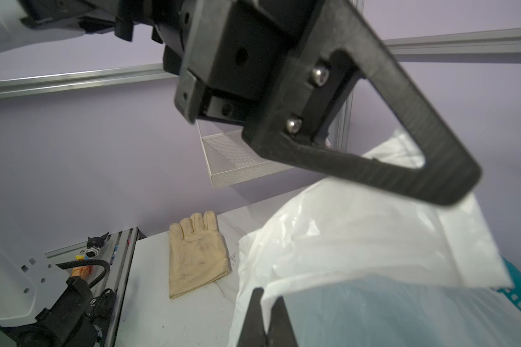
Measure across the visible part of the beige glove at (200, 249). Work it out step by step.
True size ~ 14.0 cm
Endpoints: (169, 261), (224, 241)
Size in the image = sqrt((224 - 169)**2 + (261 - 241)**2) = 59 px
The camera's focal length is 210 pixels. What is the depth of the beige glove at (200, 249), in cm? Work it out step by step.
Depth = focal length * true size / size in the image = 210 * 14.0 / 59 = 49.8 cm
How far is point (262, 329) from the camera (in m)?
0.068
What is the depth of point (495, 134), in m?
0.373
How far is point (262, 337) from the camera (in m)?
0.066
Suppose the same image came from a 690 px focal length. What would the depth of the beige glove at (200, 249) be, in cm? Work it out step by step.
Depth = focal length * true size / size in the image = 690 * 14.0 / 59 = 163.7 cm
